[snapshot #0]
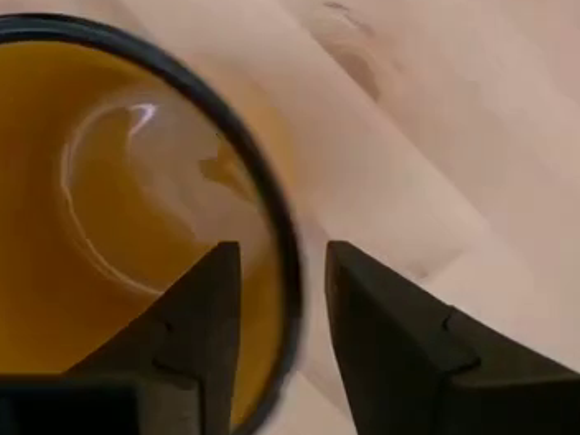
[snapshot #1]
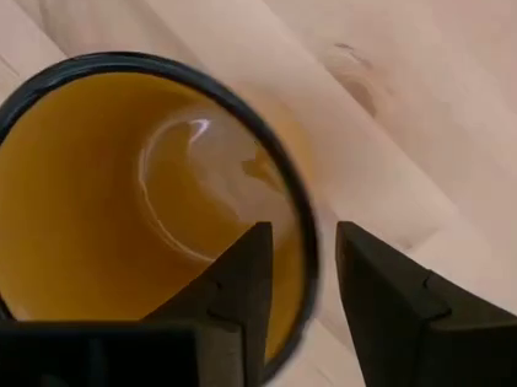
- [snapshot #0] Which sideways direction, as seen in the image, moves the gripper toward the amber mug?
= left
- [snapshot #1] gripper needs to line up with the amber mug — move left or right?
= left
